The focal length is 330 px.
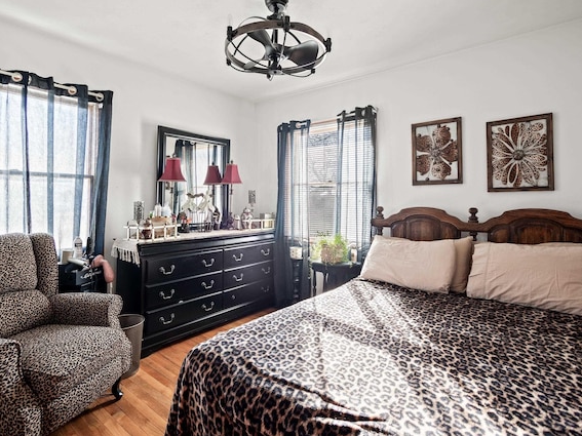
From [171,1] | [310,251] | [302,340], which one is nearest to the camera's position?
[302,340]

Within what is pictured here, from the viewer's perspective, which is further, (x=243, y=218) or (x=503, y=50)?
(x=243, y=218)

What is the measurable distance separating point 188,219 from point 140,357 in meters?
1.43

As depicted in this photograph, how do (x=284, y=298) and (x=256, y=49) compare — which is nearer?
(x=256, y=49)

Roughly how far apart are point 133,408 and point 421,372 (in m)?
1.81

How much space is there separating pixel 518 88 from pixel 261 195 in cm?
293

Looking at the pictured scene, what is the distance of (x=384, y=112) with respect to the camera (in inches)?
128

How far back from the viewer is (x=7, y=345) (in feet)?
5.11

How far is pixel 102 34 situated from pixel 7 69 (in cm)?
72

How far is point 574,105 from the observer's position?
2359 millimetres

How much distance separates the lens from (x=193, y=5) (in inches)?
87.4

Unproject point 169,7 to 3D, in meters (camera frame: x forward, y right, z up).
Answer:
(2.26, -0.84, 1.45)

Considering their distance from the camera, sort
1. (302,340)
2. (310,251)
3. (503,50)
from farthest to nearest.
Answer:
(310,251)
(503,50)
(302,340)

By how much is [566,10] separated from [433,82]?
38.1 inches

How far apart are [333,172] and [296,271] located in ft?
3.96

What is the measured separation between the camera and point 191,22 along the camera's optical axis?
7.95ft

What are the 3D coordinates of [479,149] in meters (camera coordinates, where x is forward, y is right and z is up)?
(2.76, 1.60, 0.58)

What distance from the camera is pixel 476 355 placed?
1.41 metres

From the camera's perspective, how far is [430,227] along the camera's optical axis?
291 cm

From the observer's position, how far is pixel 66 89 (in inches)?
105

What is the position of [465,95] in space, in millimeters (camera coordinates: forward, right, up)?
(2817, 1515, 1059)

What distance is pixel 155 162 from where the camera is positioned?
3357 millimetres
